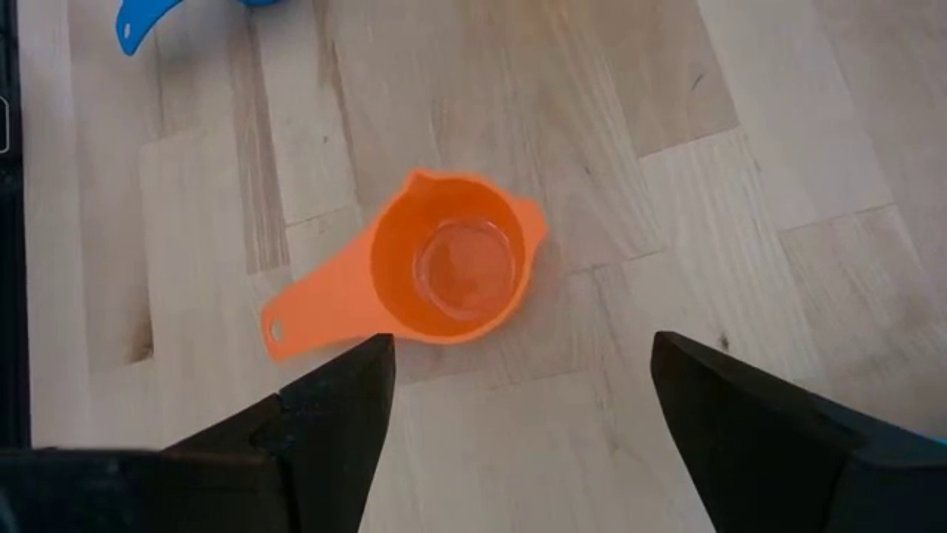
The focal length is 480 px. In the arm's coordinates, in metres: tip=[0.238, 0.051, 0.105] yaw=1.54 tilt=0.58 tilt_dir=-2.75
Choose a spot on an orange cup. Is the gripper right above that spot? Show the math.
Orange cup: at (425, 282)
Where the gripper would land: (564, 349)
Error right in the picture ≈ -0.067 m
Error up in the picture ≈ 0.032 m
Picture right, in the arm's axes = (cos(yaw), sin(yaw)) = (cos(1.54), sin(1.54)) = (0.031, 1.000)
Picture up, in the arm's axes = (-sin(yaw), cos(yaw)) = (-1.000, 0.031)
Move = error right * picture right + error up * picture up = -0.067 * (0.031, 1.000) + 0.032 * (-1.000, 0.031) = (-0.034, -0.066) m
Target = tip + move = (0.238, 0.051) + (-0.034, -0.066) = (0.204, -0.015) m
Length of the move = sqrt((-0.034)^2 + (-0.066)^2) = 0.074 m
Lined up (within 0.02 m)? 0.074 >= 0.02, so no
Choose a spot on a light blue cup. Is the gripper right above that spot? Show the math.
Light blue cup: at (133, 31)
Where the gripper would land: (564, 349)
Error right in the picture ≈ -0.244 m
Error up in the picture ≈ 0.183 m
Picture right, in the arm's axes = (cos(yaw), sin(yaw)) = (cos(1.54), sin(1.54)) = (0.031, 1.000)
Picture up, in the arm's axes = (-sin(yaw), cos(yaw)) = (-1.000, 0.031)
Move = error right * picture right + error up * picture up = -0.244 * (0.031, 1.000) + 0.183 * (-1.000, 0.031) = (-0.191, -0.238) m
Target = tip + move = (0.238, 0.051) + (-0.191, -0.238) = (0.047, -0.187) m
Length of the move = sqrt((-0.191)^2 + (-0.238)^2) = 0.305 m
Lined up (within 0.02 m)? 0.305 >= 0.02, so no
